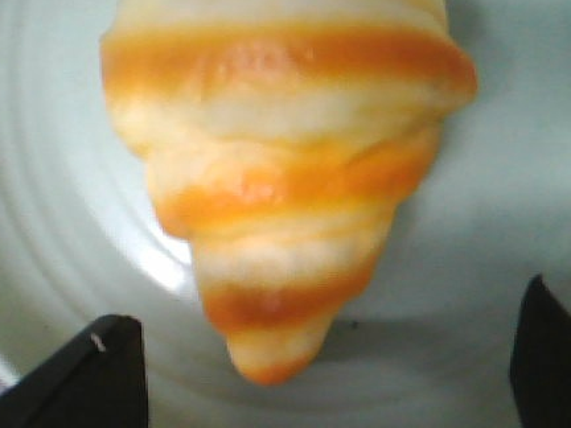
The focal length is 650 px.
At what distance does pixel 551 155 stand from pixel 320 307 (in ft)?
0.254

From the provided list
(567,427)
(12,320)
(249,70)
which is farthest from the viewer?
(12,320)

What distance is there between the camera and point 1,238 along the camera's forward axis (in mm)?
166

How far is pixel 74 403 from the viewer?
0.298ft

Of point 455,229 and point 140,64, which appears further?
point 455,229

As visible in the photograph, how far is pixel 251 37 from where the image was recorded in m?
0.129

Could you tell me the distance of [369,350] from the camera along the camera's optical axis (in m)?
0.172

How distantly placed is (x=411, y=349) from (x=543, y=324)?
7.0 cm

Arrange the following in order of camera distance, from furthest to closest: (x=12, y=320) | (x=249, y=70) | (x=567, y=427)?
(x=12, y=320)
(x=249, y=70)
(x=567, y=427)

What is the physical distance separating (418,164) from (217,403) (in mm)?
78

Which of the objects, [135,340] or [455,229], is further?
[455,229]

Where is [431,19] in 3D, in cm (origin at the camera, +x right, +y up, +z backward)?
(3.3, 4.4, -14.3)

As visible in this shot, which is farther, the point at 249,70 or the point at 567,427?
the point at 249,70

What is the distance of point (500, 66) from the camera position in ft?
0.573

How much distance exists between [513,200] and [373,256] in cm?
4.8

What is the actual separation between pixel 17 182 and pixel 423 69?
0.106 m

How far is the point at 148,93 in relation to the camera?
5.49 inches

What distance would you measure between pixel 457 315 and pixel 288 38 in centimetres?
8.6

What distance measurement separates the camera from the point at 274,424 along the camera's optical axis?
16.5cm

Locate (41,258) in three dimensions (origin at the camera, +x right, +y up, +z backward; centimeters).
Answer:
(-6.2, -1.1, -16.9)

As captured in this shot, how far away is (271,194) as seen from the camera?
5.40 inches

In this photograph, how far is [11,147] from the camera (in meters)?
0.171

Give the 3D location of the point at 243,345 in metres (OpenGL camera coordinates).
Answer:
(-0.010, -0.031, -0.154)
